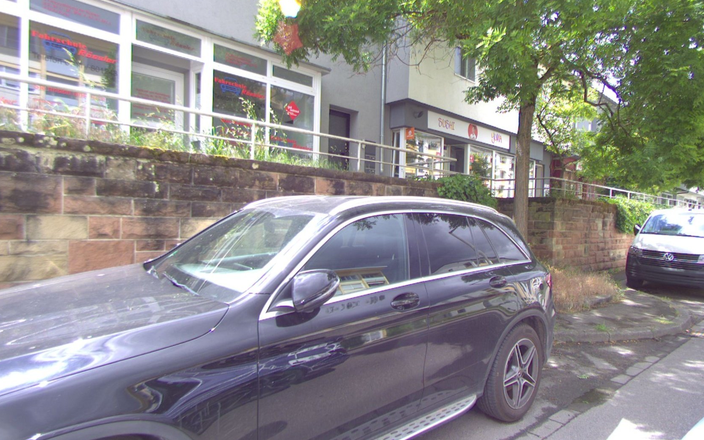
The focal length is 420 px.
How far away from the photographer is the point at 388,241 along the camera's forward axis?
109 inches

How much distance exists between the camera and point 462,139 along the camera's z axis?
44.7 feet

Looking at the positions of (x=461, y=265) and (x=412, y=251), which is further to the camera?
(x=461, y=265)

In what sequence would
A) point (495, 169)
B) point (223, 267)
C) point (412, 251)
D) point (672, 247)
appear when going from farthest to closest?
point (495, 169) → point (672, 247) → point (223, 267) → point (412, 251)

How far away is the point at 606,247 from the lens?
36.7 feet

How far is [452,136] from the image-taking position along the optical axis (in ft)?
43.4

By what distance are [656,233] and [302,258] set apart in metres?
9.50

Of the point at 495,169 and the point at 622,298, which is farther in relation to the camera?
the point at 495,169

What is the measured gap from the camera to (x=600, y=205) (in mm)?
10816

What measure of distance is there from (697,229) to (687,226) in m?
1.40

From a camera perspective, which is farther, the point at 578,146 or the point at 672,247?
the point at 578,146

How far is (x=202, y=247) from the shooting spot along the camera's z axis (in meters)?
3.13

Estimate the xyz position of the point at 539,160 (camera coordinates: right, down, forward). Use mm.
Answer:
(8317, -2540, 18487)

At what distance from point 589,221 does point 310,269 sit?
9.32 m

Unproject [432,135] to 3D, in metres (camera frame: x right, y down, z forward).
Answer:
(2.55, -2.59, 13.40)

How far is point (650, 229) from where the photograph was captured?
9.91m

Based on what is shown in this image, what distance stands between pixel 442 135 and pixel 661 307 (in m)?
7.72

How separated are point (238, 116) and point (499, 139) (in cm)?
1239

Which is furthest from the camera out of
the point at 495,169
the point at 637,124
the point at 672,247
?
the point at 495,169

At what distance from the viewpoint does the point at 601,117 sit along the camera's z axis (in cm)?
941

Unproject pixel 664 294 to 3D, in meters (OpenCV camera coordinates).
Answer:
(6.06, 1.40, 7.98)

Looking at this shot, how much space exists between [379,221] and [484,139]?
1274cm

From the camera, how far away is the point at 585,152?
10.7m
